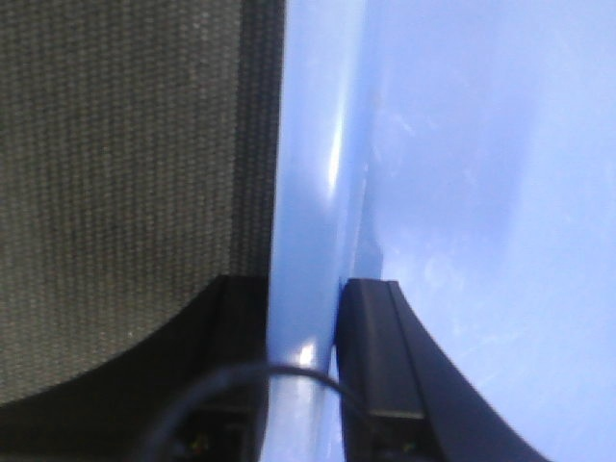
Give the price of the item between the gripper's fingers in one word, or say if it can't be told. Unknown
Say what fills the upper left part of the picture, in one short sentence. It is a dark grey-brown surface with a woven, fabric-like texture.
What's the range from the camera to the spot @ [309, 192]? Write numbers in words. nine centimetres
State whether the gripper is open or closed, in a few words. Closed on something
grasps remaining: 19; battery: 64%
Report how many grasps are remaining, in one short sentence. There are 19 grasps remaining.
